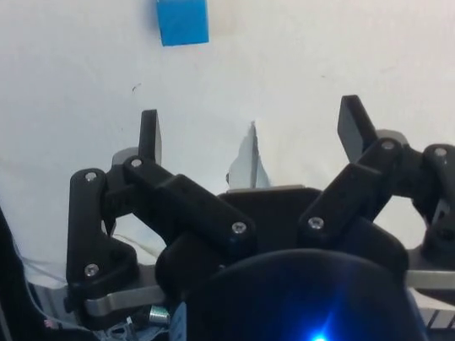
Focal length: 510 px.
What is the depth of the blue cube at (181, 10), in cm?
50.0
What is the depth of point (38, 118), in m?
0.67
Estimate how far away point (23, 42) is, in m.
0.59
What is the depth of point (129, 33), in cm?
58.2
